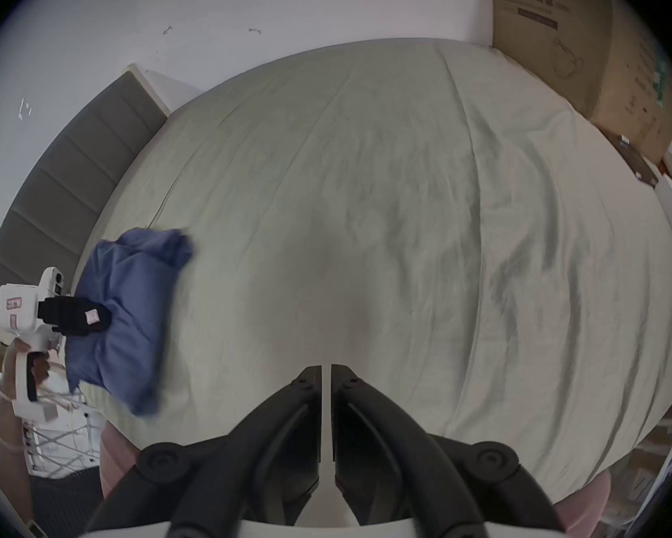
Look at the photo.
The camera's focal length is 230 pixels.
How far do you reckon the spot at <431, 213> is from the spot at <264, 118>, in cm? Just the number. 36.2
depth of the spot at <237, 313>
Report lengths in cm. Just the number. 19.9
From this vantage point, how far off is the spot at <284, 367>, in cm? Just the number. 17.0
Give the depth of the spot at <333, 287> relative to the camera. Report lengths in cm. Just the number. 18.9
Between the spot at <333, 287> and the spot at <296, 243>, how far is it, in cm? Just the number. 6.1
